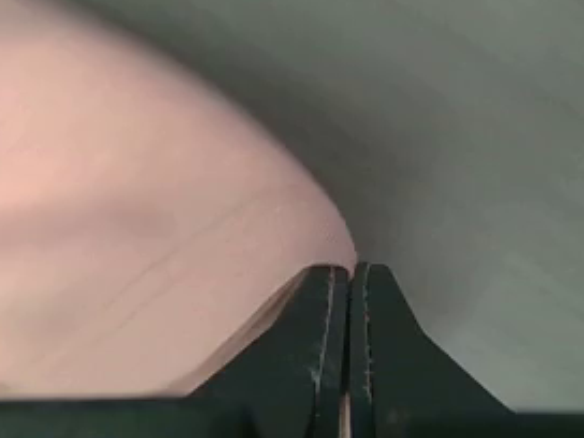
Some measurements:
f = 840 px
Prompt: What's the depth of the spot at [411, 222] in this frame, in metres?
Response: 0.334 m.

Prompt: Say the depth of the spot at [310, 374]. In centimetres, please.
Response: 9.3 cm.

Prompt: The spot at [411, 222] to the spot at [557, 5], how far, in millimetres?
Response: 104 mm.

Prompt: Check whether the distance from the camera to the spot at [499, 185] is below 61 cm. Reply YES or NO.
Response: YES.

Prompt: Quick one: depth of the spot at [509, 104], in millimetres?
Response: 327 mm.

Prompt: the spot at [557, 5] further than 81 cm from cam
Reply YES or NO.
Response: NO.

